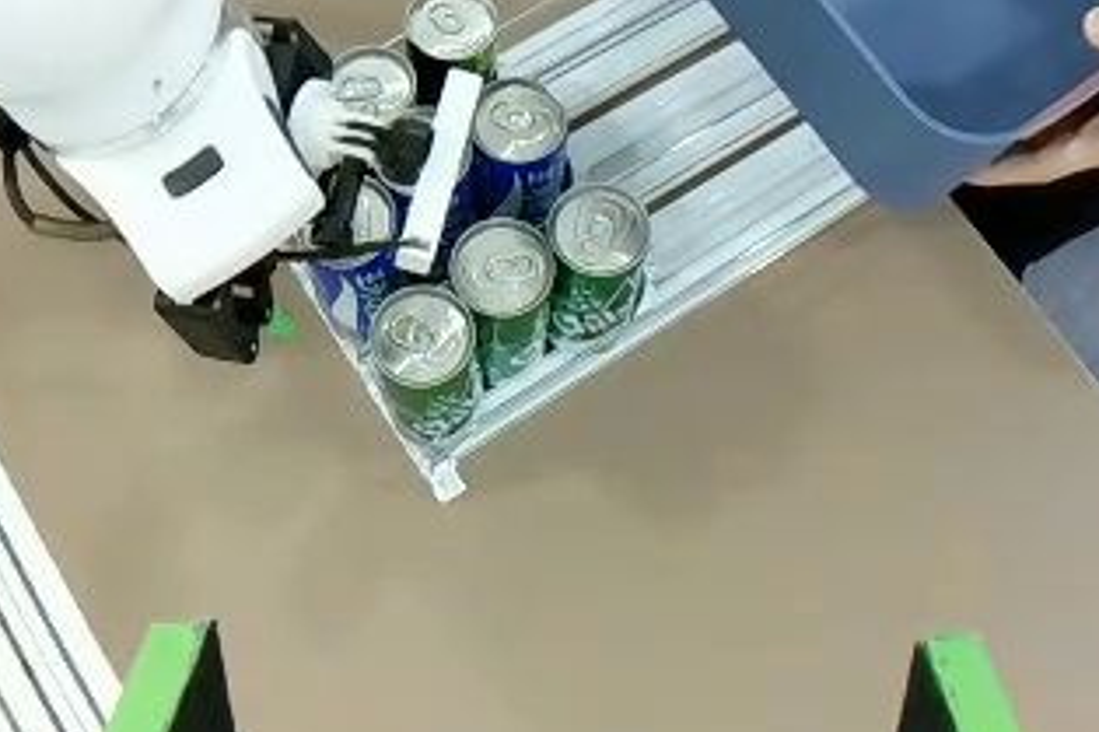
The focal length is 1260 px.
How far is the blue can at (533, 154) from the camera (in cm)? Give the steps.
True size ≈ 4.6 cm
Edge pixels: (477, 154), (565, 154)
Size in the image = 565 − 477 = 88 px
Depth = focal length × true size ÷ size in the image = 1260 × 4.6 ÷ 88 = 65.9 cm
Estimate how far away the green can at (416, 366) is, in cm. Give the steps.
True size ≈ 4.7 cm
Edge pixels: (375, 371), (472, 360)
Size in the image = √((472 − 375)² + (371 − 360)²) = 98 px
Depth = focal length × true size ÷ size in the image = 1260 × 4.7 ÷ 98 = 60.4 cm
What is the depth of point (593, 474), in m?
0.725
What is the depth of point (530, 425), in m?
0.736
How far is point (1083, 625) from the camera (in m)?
0.695
